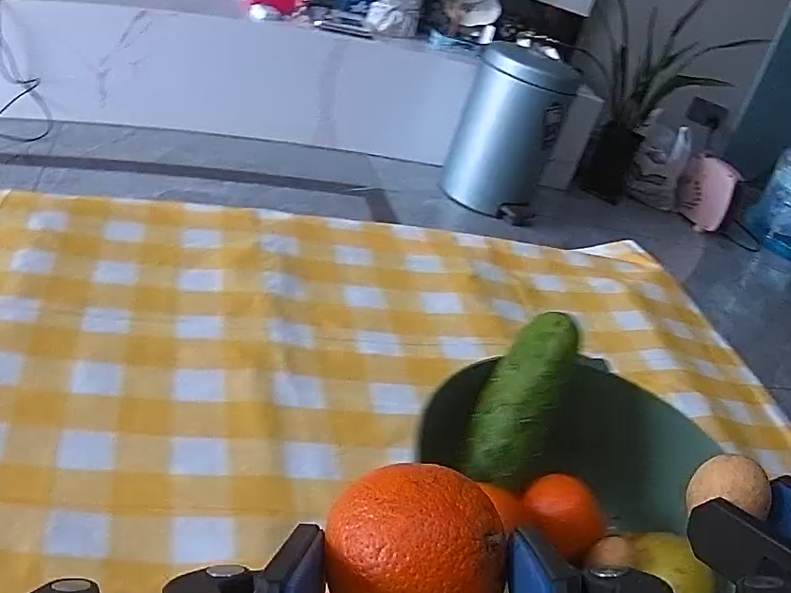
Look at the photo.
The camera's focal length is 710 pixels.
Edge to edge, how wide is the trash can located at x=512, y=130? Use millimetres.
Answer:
About 241 millimetres
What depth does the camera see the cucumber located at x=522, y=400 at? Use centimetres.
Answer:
About 34.2 centimetres
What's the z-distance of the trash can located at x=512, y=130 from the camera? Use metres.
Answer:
About 1.601 metres
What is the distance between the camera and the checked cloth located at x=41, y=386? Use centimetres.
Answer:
About 36.6 centimetres
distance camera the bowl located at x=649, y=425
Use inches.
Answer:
About 15.8 inches
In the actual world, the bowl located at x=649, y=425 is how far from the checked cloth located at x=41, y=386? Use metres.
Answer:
About 0.354 metres
